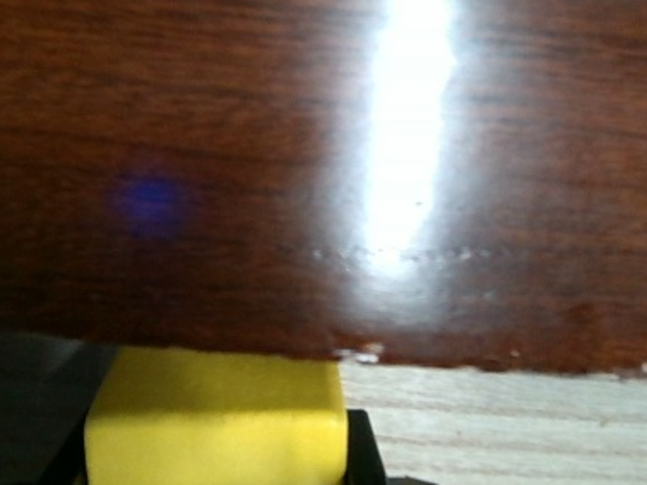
Could you check if the spot at column 180, row 96 is closer to the camera than 11 centimeters?
Yep.

I want to know how far the spot at column 249, row 439 is from the camera. A rough figure will do. Answer in a sentence.
The spot at column 249, row 439 sits about 13 centimeters away.

At which pixel can you see any block, and how far away, in centimeters? If it isn't there, say "NOT_FOUND".
column 216, row 477, 13 centimeters

